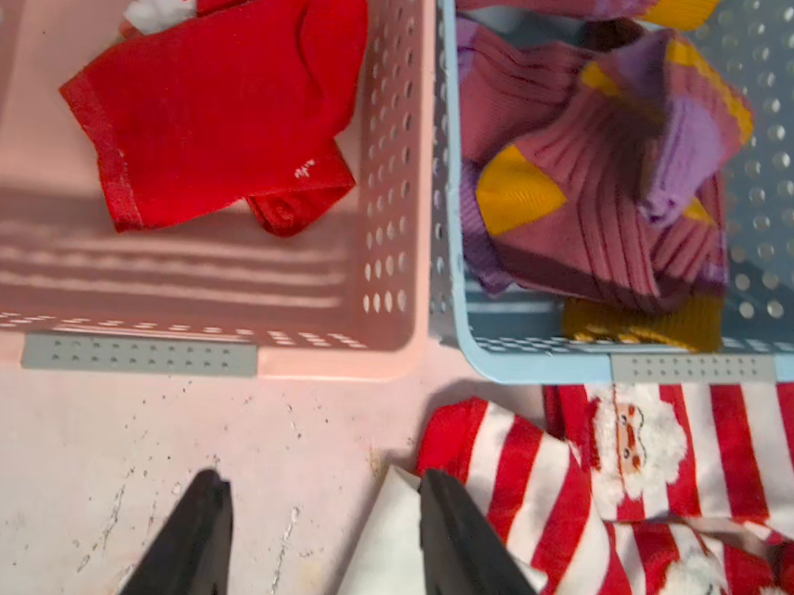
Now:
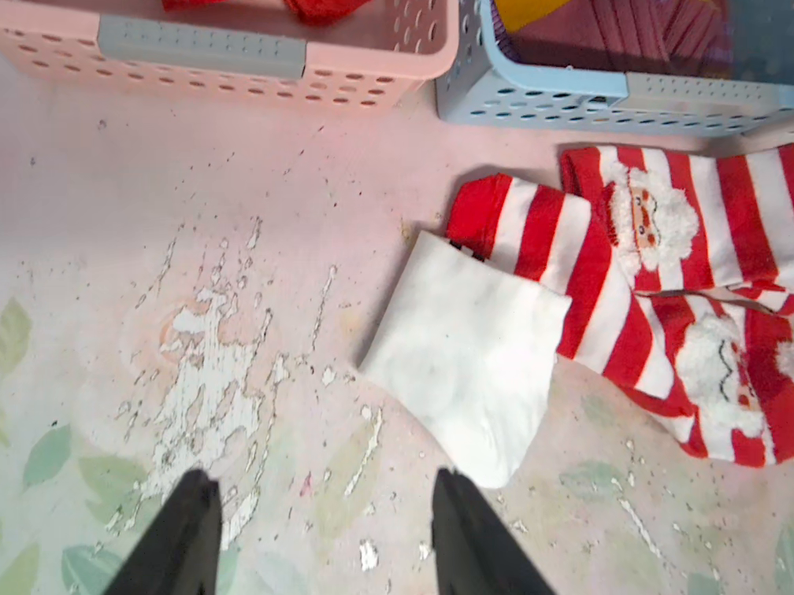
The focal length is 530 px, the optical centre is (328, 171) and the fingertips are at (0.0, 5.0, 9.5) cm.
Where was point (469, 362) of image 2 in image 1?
out of view
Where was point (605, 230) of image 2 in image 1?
[587, 461]
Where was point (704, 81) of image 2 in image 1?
[695, 357]
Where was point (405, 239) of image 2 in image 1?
[373, 473]
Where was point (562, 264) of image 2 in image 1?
[539, 504]
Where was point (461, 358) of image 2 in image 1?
out of view
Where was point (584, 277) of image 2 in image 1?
[561, 530]
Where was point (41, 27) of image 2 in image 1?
out of view
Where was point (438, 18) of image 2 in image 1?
[406, 288]
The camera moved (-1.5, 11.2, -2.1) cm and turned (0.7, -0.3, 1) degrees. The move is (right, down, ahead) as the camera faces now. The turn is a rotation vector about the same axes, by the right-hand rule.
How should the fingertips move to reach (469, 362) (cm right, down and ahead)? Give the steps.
In image 1: out of view, so can't triangulate
Depth ≈ 25.4 cm
Right of the camera ≈ 6.8 cm
Down from the camera ≈ 8.5 cm
From the fingertips = (right, down, depth) - fingertips = (6.8, 8.5, 25.4) - (0.0, 5.0, 9.5) = (6.8, 3.5, 15.9) cm
If I closed now, would that point be between the fingertips? no
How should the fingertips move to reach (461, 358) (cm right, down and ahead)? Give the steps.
In image 1: out of view, so can't triangulate
Depth ≈ 25.4 cm
Right of the camera ≈ 6.4 cm
Down from the camera ≈ 8.4 cm
From the fingertips = (right, down, depth) - fingertips = (6.4, 8.4, 25.4) - (0.0, 5.0, 9.5) = (6.4, 3.4, 15.9) cm
If I closed now, would that point be between the fingertips? no
